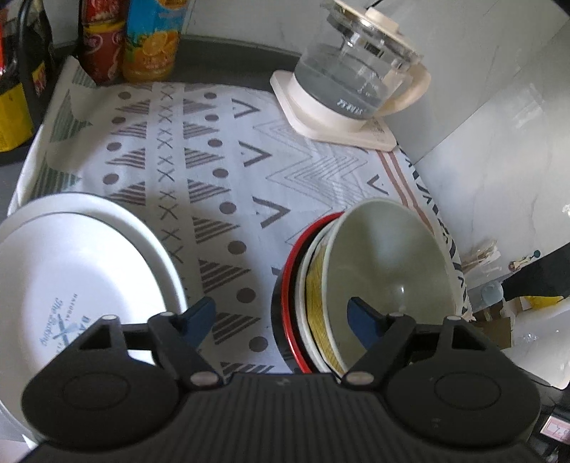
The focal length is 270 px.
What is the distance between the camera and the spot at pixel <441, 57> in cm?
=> 46.9 centimetres
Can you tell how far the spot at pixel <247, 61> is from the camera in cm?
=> 38.1 centimetres
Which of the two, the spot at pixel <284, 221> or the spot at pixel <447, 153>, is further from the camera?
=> the spot at pixel <447, 153>
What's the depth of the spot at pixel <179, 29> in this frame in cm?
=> 25.4 centimetres
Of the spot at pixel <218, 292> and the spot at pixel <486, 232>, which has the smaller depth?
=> the spot at pixel <218, 292>
